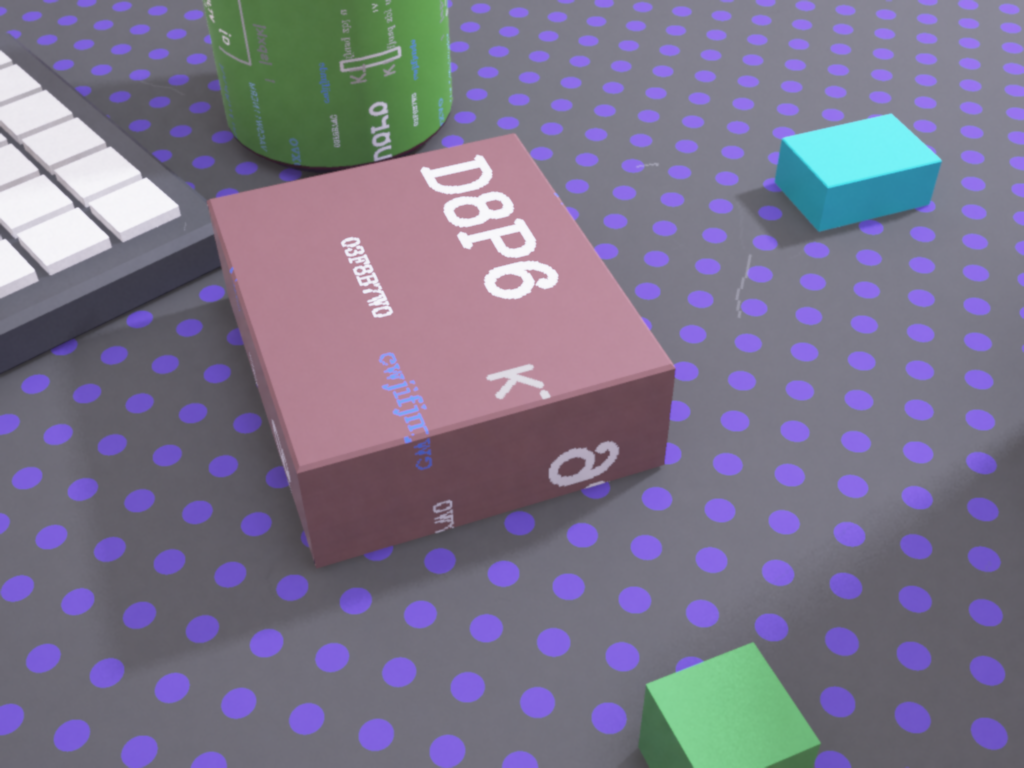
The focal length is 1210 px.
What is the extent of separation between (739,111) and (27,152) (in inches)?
7.92

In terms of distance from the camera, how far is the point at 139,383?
28.0 centimetres

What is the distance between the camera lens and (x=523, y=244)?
267mm

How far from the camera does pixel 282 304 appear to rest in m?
0.253

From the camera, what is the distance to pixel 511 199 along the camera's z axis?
0.915 feet

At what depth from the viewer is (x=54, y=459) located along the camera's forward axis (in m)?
0.264

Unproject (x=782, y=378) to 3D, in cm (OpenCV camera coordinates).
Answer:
(6.2, -0.1, 27.9)

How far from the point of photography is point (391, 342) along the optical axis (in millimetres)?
245

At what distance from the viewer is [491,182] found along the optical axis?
0.284 metres

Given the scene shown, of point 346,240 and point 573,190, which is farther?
point 573,190

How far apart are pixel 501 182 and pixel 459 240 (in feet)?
0.078

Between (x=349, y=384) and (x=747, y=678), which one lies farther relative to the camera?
(x=349, y=384)

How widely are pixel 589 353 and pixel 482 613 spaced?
55 mm

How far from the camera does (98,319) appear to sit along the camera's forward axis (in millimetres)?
291

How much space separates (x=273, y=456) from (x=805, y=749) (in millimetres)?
129

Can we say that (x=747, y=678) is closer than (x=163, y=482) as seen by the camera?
Yes

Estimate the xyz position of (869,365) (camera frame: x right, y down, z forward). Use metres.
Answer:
(0.083, -0.004, 0.282)
